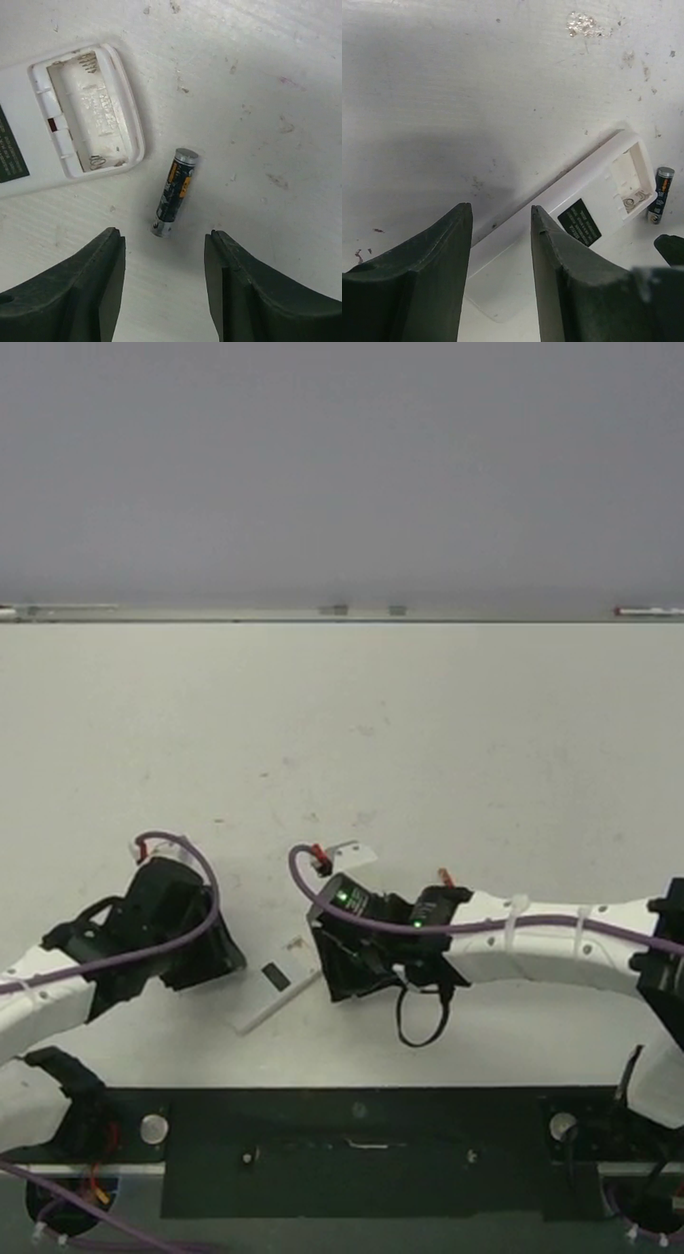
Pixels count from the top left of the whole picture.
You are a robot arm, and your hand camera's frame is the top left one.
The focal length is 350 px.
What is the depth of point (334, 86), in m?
0.14
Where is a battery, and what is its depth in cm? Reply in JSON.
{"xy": [176, 194], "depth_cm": 15.4}
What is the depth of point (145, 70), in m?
0.15
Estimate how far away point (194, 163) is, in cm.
15.0
